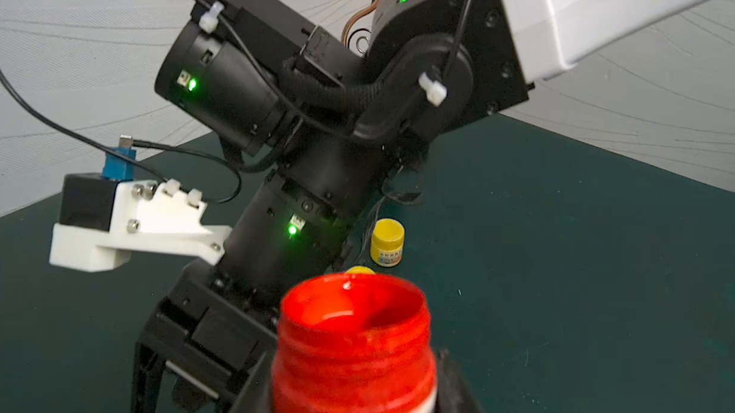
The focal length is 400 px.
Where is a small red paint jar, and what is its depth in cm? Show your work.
Position in the image: (353, 368)
Edge pixels: (272, 397), (435, 397)
Size in the image = 435 − 272 = 163 px
Real size ≈ 2.9 cm
Depth = focal length × real size ÷ size in the image = 400 × 2.9 ÷ 163 = 7.1 cm
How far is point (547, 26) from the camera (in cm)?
15.6
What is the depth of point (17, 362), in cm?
31.9
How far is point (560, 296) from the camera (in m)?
0.390
